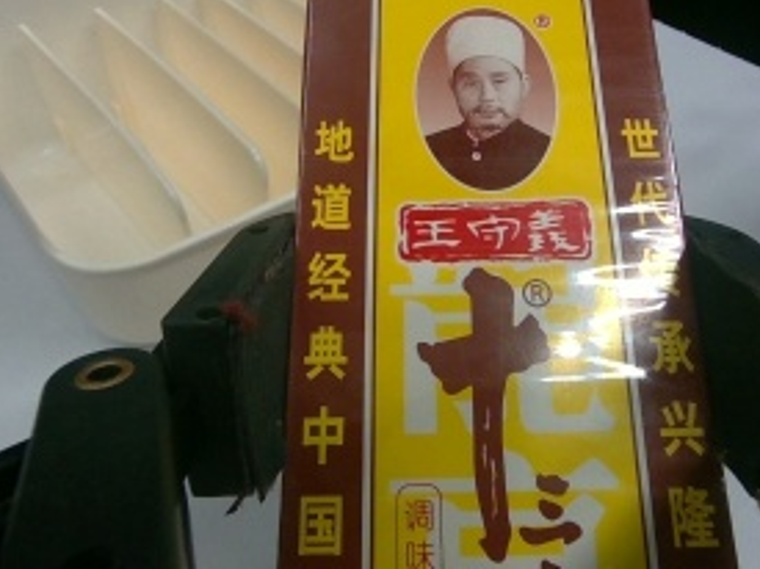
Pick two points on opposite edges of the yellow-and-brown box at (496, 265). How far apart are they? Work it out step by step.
Actual size ~ 5.1 cm
Edge pixels: (299, 265), (684, 265)
Apparent size = 684 - 299 = 385 px
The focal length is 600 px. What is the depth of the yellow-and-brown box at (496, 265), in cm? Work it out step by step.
Distance from the camera = focal length * actual size / apparent size = 600 * 5.1 / 385 = 7.9 cm
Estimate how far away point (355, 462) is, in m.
0.072
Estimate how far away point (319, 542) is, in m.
0.070
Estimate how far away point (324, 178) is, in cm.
8.4
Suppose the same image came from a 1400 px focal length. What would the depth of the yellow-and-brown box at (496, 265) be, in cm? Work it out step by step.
Distance from the camera = focal length * actual size / apparent size = 1400 * 5.1 / 385 = 18.5 cm
